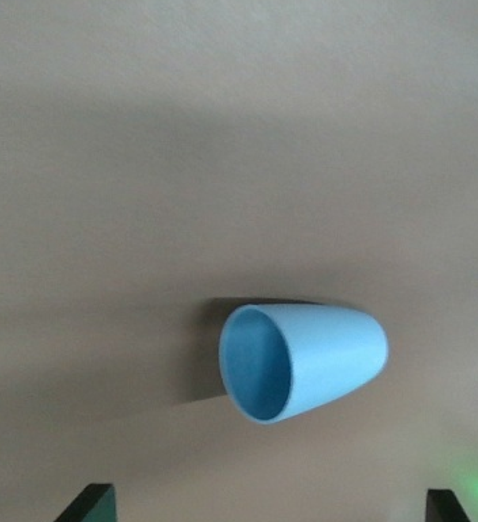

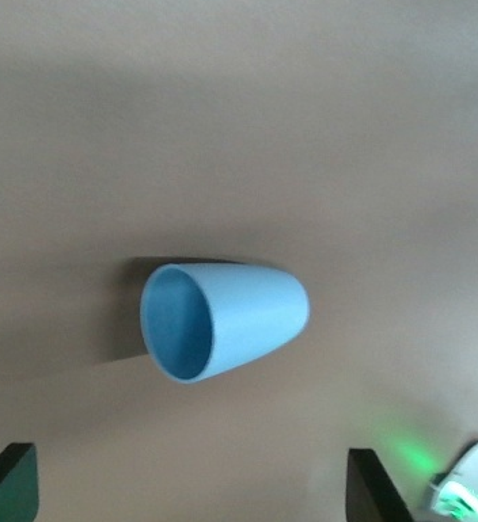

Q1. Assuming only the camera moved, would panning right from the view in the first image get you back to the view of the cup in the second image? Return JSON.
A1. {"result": "yes"}

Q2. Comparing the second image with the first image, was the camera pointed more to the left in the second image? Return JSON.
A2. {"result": "no"}

